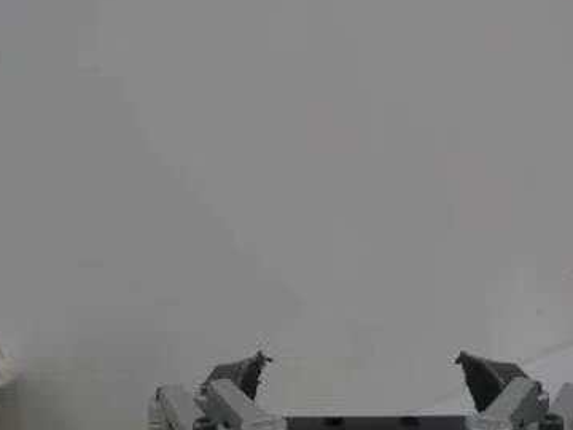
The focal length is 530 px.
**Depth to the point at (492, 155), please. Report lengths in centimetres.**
61.6 cm

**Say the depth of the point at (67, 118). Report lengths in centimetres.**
63.8 cm

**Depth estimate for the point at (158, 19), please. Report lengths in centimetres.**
61.9 cm

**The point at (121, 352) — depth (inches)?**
26.6 in

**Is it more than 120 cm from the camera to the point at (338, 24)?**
no

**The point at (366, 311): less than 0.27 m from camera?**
no

